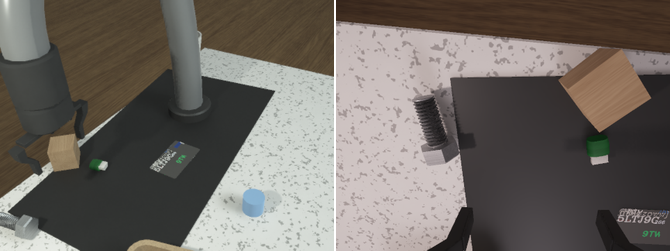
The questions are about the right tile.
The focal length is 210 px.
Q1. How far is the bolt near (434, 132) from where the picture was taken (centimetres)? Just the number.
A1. 19.6

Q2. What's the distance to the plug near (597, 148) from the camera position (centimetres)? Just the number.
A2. 19.7

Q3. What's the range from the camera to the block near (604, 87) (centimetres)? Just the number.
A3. 14.7

